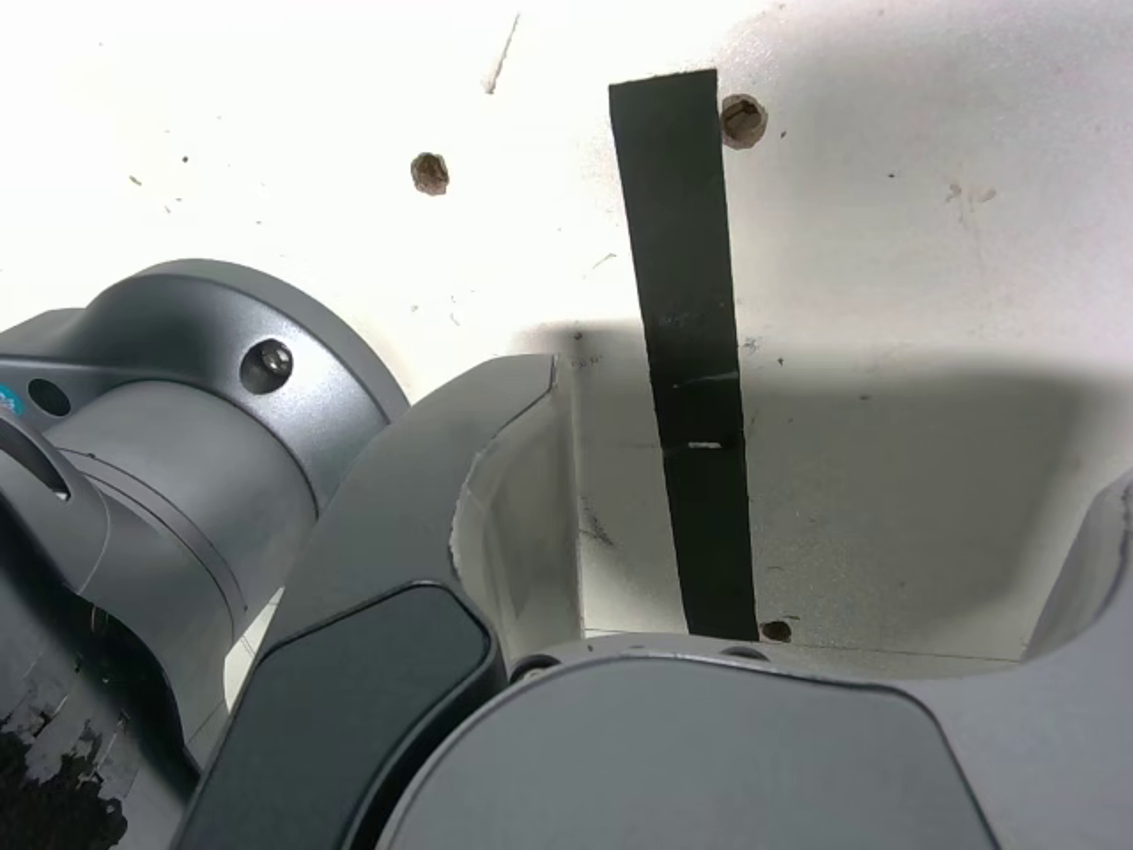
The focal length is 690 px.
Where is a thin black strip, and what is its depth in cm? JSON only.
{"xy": [694, 355], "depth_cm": 15.4}
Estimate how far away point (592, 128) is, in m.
0.133
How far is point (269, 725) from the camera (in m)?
0.063
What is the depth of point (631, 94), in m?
0.128
